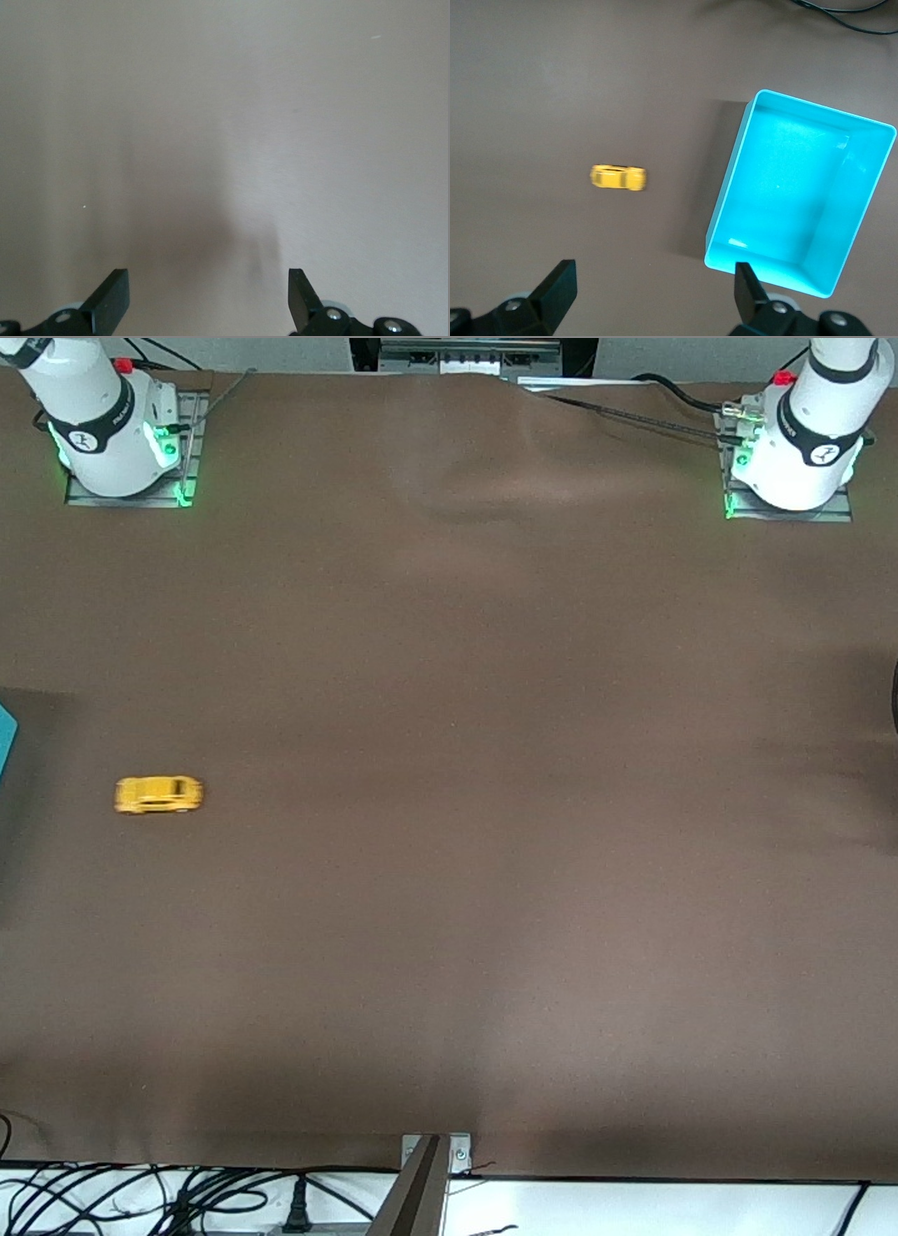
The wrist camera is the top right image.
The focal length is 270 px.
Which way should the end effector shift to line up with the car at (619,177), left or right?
Left, that's it.
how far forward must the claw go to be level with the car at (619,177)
38.1 cm from the fingertips.
